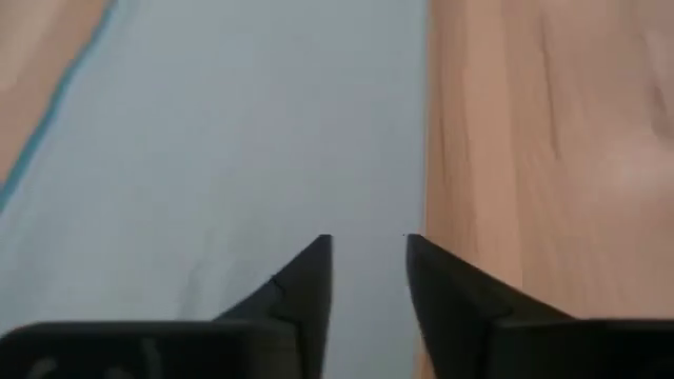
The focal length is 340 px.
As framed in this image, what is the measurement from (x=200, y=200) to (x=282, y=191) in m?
0.041

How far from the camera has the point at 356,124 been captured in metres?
0.191

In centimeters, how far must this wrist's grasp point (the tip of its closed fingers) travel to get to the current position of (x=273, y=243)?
6.9

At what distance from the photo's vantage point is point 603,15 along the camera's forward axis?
232mm

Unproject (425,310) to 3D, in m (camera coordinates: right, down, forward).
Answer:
(0.022, 0.030, 0.088)

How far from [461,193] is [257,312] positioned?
143mm

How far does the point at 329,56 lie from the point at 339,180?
83mm

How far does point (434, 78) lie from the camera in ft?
0.673

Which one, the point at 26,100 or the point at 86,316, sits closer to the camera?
the point at 86,316

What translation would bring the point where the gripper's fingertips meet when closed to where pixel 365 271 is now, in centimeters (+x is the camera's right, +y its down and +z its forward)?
(0.2, 1.8, 5.1)

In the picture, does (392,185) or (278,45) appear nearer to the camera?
(392,185)

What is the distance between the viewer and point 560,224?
174 mm

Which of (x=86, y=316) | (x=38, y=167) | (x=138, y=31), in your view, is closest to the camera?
(x=86, y=316)

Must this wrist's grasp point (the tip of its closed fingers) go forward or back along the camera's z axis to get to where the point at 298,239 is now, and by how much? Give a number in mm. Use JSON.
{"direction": "forward", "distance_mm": 56}

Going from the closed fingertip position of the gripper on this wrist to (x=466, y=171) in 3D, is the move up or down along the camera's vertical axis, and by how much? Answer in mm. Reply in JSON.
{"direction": "up", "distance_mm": 31}

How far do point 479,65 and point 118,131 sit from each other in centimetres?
21.3

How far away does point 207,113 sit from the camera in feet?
0.620

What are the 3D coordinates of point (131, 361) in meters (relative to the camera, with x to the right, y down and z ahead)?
(-0.022, 0.018, 0.036)

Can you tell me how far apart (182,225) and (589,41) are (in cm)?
27.4

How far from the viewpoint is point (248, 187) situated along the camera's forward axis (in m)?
0.174

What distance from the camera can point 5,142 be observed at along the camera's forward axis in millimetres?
177

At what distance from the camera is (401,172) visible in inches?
7.13

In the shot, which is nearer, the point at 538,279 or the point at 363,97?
the point at 538,279

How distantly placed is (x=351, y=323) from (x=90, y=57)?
0.212m

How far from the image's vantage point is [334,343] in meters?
0.148

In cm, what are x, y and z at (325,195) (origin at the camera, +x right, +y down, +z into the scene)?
(-0.7, 0.1, 17.4)

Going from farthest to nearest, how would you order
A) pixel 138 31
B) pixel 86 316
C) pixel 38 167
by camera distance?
1. pixel 138 31
2. pixel 38 167
3. pixel 86 316
